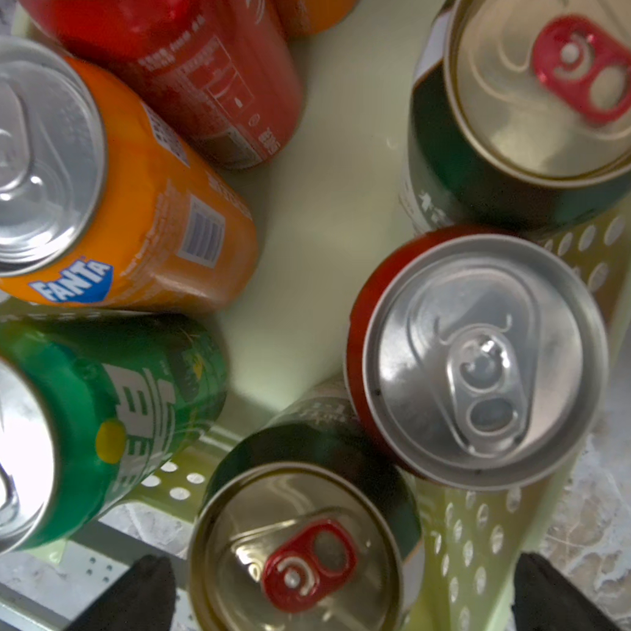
After img = np.flipud(img), which side of the red can at pixel 483,357 is the dark green can at pixel 298,573 on, left or right?
a: right b: left
-> b: left
If the image were displayed upside down on a monitor, which of the red can at pixel 483,357 or the dark green can at pixel 298,573 would a viewer see further down the screen?
a: the dark green can b: the red can
-> b: the red can
